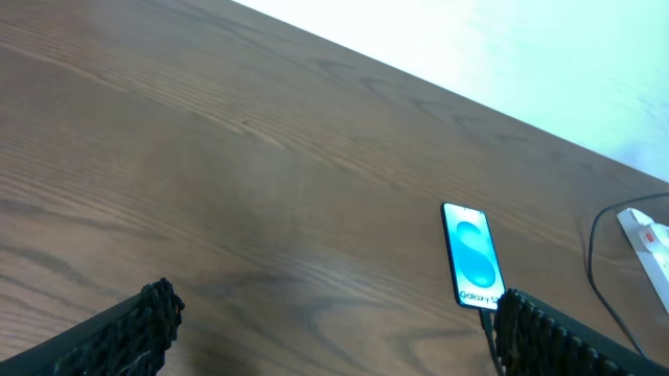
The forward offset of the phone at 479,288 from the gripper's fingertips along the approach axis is 10 inches.
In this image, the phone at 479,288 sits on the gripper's right.
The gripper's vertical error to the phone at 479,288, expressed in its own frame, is 9 inches down.
